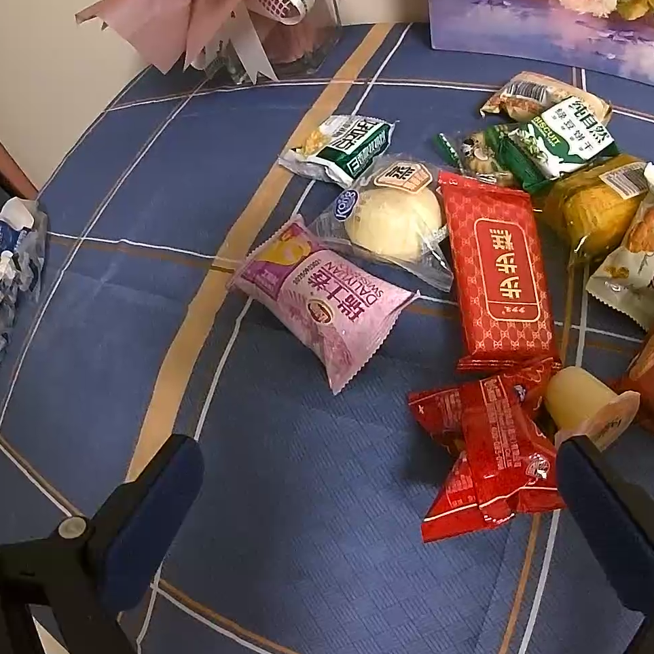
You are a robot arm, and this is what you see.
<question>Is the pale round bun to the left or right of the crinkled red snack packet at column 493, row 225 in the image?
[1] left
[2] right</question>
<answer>[1] left</answer>
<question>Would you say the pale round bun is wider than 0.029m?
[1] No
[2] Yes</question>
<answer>[2] Yes</answer>
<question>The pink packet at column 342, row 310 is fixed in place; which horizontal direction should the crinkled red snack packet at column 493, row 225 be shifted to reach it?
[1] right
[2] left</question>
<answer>[2] left</answer>
